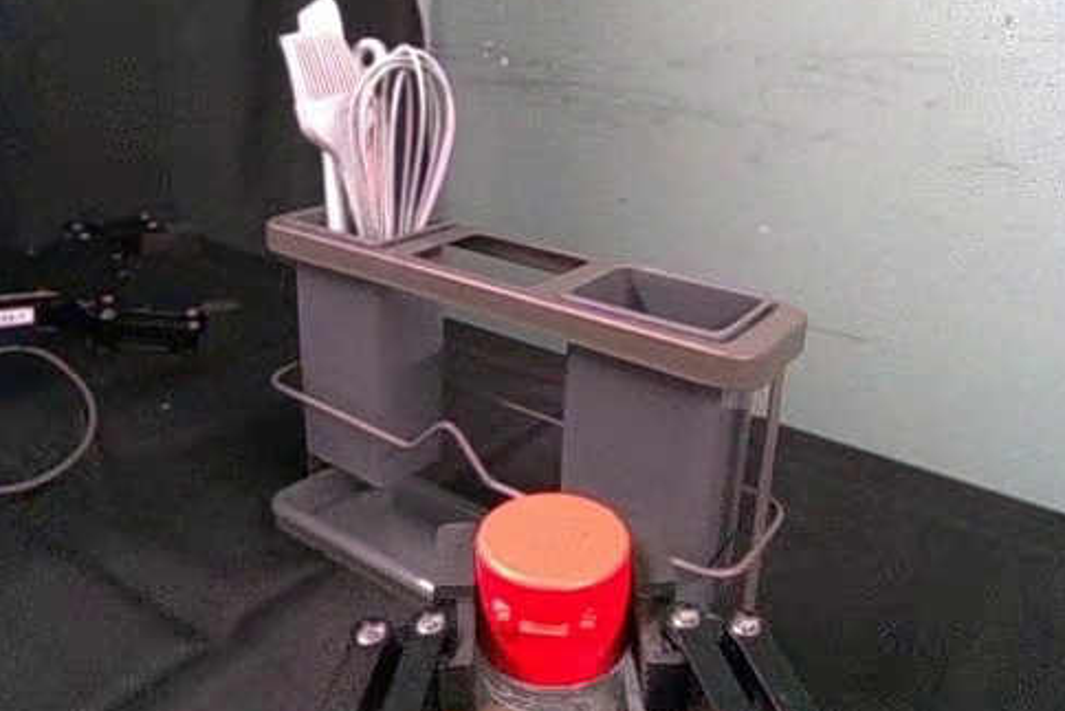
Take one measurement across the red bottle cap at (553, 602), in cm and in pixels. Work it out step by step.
True span ≈ 3.0 cm
Edge pixels: (553, 494), (553, 685)
Apparent span = 685 - 494 = 191 px
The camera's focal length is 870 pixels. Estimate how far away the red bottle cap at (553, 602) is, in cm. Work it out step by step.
Depth = focal length × true span / apparent span = 870 × 3.0 / 191 = 13.7 cm
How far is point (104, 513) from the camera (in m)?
0.446
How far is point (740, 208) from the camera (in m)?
0.845
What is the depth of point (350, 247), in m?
0.366
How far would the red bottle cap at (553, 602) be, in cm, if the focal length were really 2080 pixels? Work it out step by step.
Depth = focal length × true span / apparent span = 2080 × 3.0 / 191 = 32.7 cm
